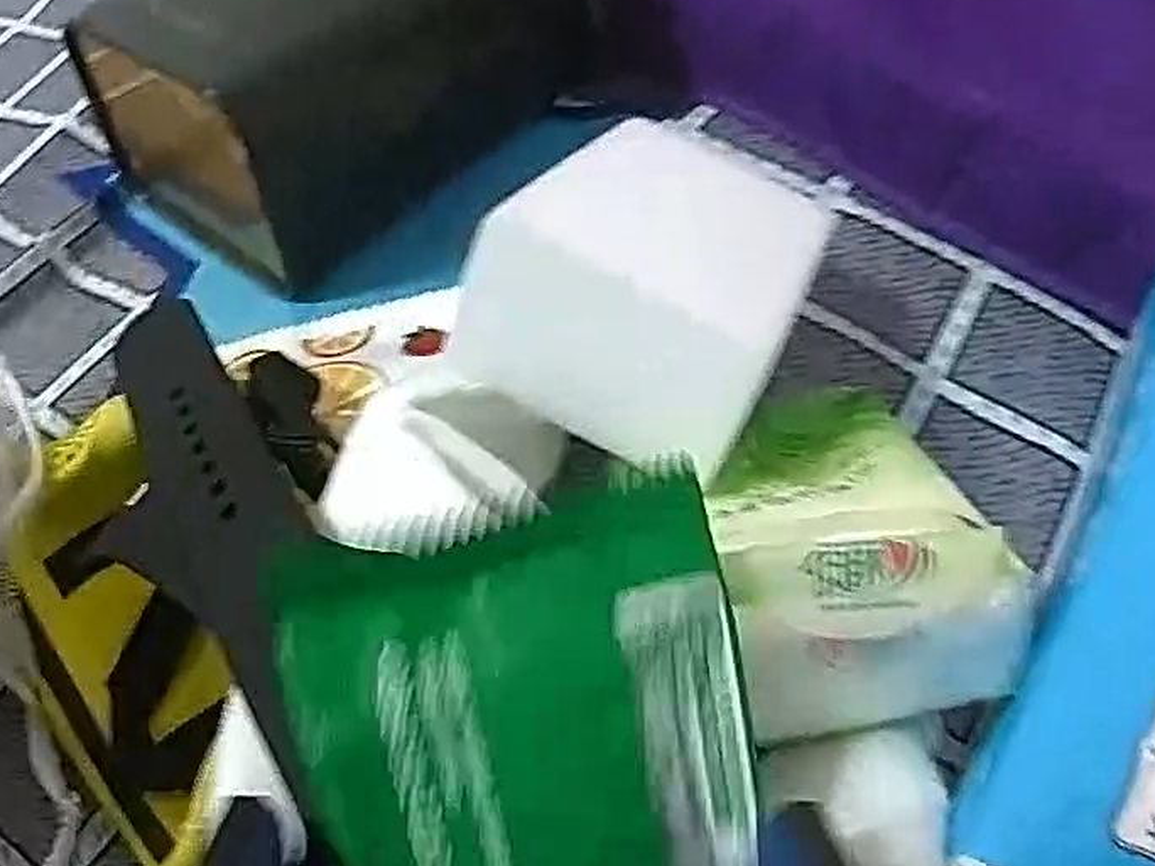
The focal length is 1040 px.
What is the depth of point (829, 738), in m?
0.150
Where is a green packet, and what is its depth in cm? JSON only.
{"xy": [514, 714], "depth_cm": 11.7}
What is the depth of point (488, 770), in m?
0.116
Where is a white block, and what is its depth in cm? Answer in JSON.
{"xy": [635, 287], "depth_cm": 15.6}
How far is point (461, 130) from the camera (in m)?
0.243
